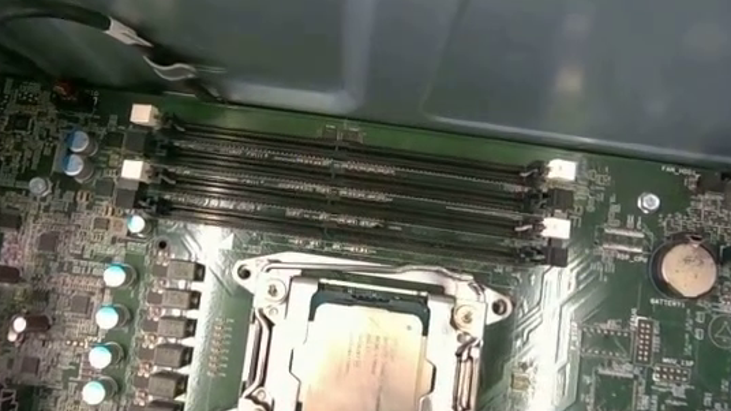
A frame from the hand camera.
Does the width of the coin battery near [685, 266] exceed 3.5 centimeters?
no
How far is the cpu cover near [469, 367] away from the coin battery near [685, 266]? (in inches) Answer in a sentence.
The direct distance between the cpu cover near [469, 367] and the coin battery near [685, 266] works out to 3.4 inches.
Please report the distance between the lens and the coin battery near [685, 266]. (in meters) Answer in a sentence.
The estimated depth of the coin battery near [685, 266] from the camera is 0.195 meters.
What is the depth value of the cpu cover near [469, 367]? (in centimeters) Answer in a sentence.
The distance from the camera to the cpu cover near [469, 367] is 19.1 centimeters.
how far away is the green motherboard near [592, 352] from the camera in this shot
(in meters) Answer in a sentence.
In this image, the depth of the green motherboard near [592, 352] is roughly 0.197 meters.
